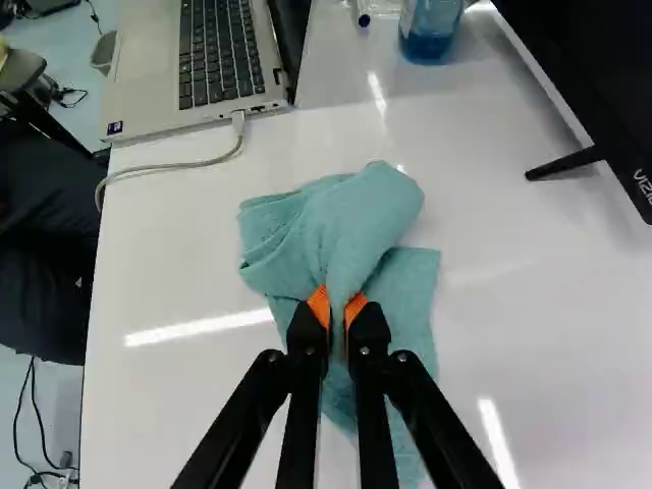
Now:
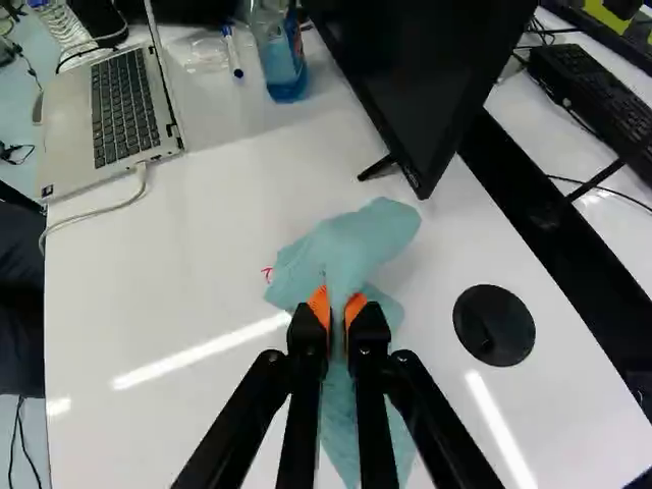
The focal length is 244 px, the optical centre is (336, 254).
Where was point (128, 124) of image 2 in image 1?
[225, 62]
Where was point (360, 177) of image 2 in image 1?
[530, 175]
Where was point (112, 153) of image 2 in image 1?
[202, 94]
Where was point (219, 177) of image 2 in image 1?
[337, 146]
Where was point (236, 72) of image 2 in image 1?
[361, 19]
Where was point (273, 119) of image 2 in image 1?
[408, 83]
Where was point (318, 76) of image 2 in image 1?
[465, 38]
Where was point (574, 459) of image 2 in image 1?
out of view
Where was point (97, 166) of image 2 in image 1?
[182, 107]
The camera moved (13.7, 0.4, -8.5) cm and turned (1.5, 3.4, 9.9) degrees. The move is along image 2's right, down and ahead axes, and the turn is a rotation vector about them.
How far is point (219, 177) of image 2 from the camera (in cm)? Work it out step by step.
In image 1: (337, 146)
Lens distortion: small
Without the rotation = (337, 146) rotated by (-1.5, -3.4, -9.9) degrees = (305, 156)
Parallax in x = 305 − 219 = 86 px
Pixels from centre = 305 − 336 = -31 px
Depth = (focal length × move right − pixels from centre × move ahead) / parallax = (244 × 13.7 − (-31) × (-8.5)) / 86 = (3342.8 − 263.5) / 86 = 3079.3 / 86 = 35.8 cm
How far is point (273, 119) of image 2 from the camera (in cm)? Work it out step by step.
In image 1: (408, 83)
Lens distortion: small
Without the rotation = (408, 83) rotated by (-1.5, -3.4, -9.9) degrees = (363, 86)
Parallax in x = 363 − 273 = 90 px
Pixels from centre = 363 − 336 = 27 px
Depth = (focal length × move right − pixels from centre × move ahead) / parallax = (244 × 13.7 − 27 × (-8.5)) / 90 = (3342.8 − (-229.5)) / 90 = 3572.3 / 90 = 39.7 cm
